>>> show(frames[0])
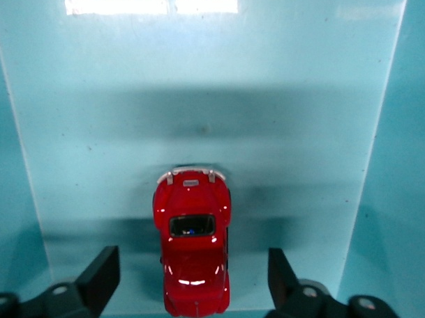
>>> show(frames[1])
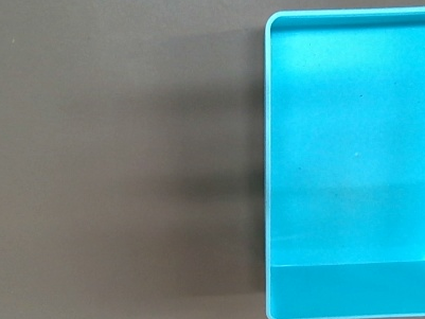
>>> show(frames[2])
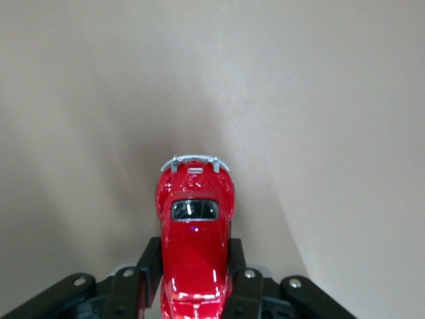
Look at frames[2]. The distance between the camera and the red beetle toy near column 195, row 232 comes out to 13.3 cm.
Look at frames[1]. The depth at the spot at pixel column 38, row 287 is 54.6 cm.
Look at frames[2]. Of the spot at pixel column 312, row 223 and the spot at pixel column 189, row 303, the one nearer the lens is the spot at pixel column 189, row 303.
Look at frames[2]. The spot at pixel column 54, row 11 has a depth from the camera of 21.1 cm.
